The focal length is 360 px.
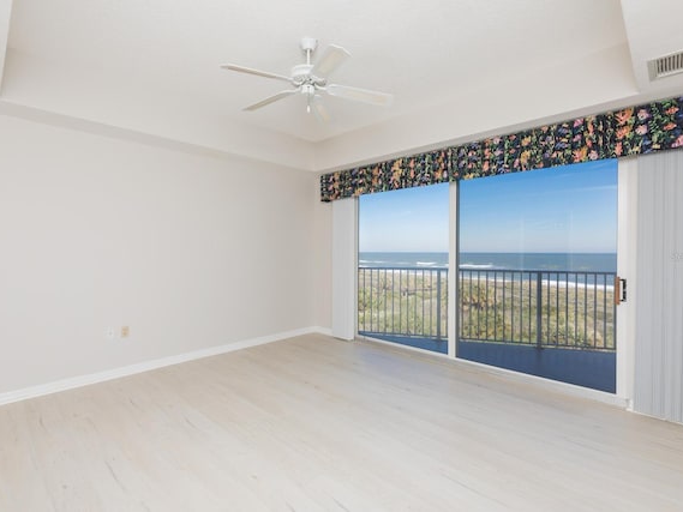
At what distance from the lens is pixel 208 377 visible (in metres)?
3.41

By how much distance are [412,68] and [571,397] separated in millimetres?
2987

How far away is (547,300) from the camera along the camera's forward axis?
3671mm

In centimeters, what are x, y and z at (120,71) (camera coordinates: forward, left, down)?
(285, 178, -149)

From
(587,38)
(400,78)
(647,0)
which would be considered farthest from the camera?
(400,78)

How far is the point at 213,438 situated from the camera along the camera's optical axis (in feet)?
7.61

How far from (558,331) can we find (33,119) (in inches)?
201

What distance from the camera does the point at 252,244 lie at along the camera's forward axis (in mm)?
4530

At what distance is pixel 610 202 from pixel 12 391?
507 cm

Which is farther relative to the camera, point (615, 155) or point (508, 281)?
point (508, 281)

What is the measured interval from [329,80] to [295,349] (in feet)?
9.78

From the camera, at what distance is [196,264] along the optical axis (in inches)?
158

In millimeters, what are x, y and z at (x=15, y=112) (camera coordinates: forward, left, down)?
(2738, 2547, -1123)

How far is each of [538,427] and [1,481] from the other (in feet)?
10.6

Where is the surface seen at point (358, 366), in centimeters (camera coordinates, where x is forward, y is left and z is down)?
(379, -17, 116)

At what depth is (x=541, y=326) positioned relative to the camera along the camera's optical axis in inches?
145

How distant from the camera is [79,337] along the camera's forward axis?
3187mm

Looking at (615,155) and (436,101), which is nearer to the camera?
(615,155)

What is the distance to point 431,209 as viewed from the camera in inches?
167

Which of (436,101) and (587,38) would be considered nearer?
(587,38)

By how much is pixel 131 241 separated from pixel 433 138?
10.4ft

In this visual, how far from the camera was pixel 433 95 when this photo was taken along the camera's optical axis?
3.34 m

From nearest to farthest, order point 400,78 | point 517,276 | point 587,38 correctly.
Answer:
point 587,38 < point 400,78 < point 517,276
